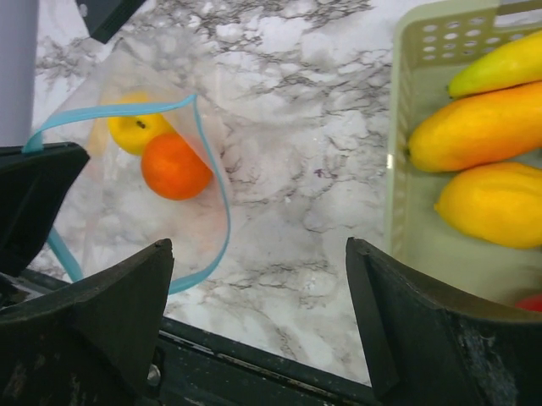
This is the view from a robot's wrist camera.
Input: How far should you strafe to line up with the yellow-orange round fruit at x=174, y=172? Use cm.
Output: left by 9.5
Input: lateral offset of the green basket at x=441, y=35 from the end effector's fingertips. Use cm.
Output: right by 13.4
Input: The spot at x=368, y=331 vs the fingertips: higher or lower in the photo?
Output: lower
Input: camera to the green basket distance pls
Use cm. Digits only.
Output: 24.9
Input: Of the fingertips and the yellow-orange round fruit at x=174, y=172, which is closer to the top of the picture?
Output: the yellow-orange round fruit at x=174, y=172
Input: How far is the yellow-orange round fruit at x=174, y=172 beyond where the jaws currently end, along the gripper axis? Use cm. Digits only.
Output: 16.3
